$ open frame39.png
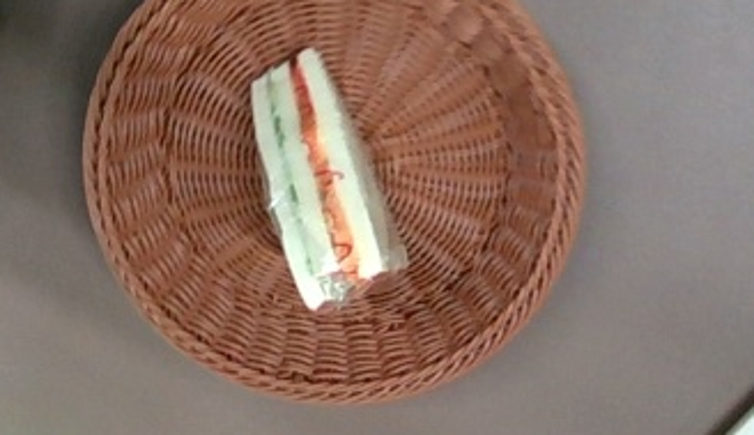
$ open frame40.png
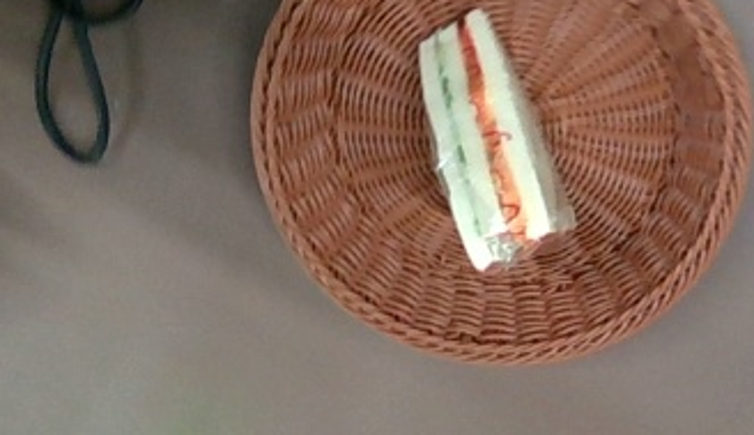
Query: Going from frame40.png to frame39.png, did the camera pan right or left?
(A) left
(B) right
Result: (B)
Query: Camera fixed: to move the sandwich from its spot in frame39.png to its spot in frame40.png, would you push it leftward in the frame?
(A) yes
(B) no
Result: (B)
